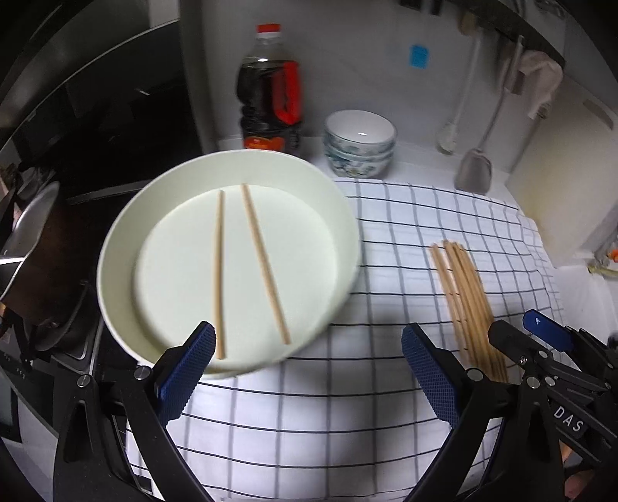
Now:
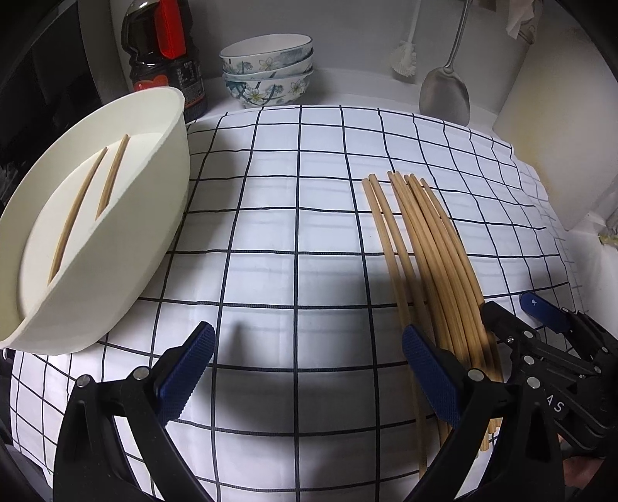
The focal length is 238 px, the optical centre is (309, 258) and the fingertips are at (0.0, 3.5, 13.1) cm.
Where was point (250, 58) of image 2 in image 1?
[358, 145]
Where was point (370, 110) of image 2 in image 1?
[429, 189]
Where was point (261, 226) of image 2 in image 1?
[383, 278]
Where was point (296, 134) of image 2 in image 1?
[386, 209]
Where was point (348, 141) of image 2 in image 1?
[418, 216]
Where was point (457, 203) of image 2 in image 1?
[480, 260]
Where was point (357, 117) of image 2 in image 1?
[422, 196]
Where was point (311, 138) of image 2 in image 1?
[397, 213]
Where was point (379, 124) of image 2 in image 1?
[435, 201]
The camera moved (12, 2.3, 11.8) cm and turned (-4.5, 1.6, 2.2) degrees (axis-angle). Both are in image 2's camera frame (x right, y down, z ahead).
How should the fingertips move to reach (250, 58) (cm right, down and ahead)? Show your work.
Match in image 1: (358, 145)
Lens distortion: too large to triangulate
Depth ≈ 17.9 cm
Right of the camera ≈ -6.3 cm
Down from the camera ≈ -21.1 cm
Offset = (right, down, depth) - fingertips = (-6.3, -21.1, 17.9) - (0.0, 3.5, 13.1) = (-6.3, -24.6, 4.8) cm
If I closed now, would that point be between the fingertips? no
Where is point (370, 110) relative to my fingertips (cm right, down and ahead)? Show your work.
Match in image 1: (429, 189)
Lens distortion: too large to triangulate
Depth ≈ 24.0 cm
Right of the camera ≈ 7.5 cm
Down from the camera ≈ -17.9 cm
Offset = (right, down, depth) - fingertips = (7.5, -17.9, 24.0) - (0.0, 3.5, 13.1) = (7.5, -21.4, 10.9) cm
If I closed now, would that point be between the fingertips? no
